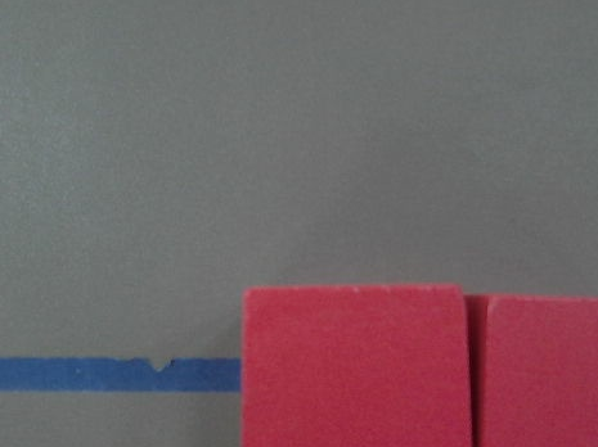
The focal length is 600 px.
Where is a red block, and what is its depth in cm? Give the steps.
Pixel: (358, 391)
Edge pixels: (243, 408), (468, 404)
Size in pixels = √((468 − 243)² + (408 − 404)²) = 225 px
Real size ≈ 4.9 cm
Distance = focal length × real size ÷ size in pixels = 600 × 4.9 ÷ 225 = 13.1 cm
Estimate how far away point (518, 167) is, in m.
0.184
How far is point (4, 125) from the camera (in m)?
0.186
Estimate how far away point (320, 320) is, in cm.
13.1
